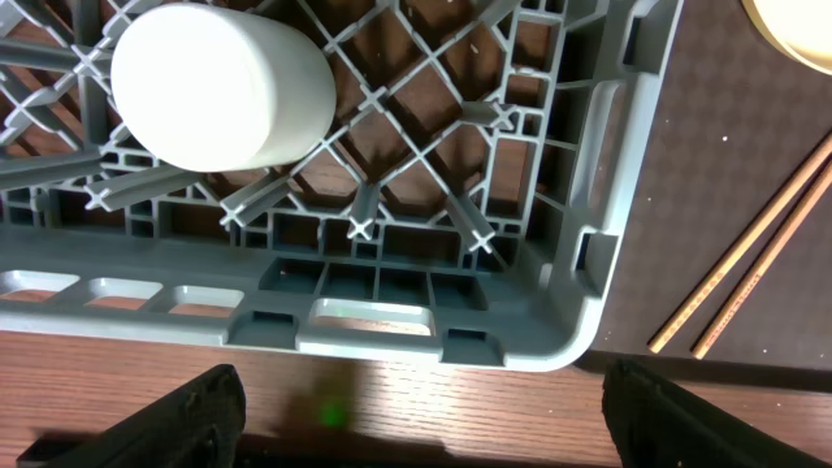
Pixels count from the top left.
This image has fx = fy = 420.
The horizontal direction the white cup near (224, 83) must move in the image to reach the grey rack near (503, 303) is right.
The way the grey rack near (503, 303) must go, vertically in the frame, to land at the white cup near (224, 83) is up.
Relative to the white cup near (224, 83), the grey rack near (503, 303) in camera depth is farther.
